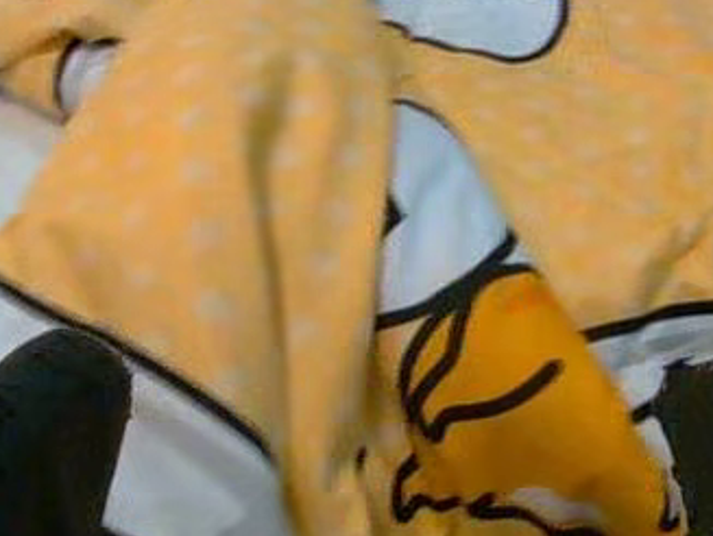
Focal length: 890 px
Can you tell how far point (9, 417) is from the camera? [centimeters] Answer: 8.0 cm.
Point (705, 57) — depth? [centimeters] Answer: 46.2 cm.
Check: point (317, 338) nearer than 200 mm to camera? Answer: No.
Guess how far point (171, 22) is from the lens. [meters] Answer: 0.393 m.
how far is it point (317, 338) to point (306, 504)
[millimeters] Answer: 58 mm.
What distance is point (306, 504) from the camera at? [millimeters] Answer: 302 mm.
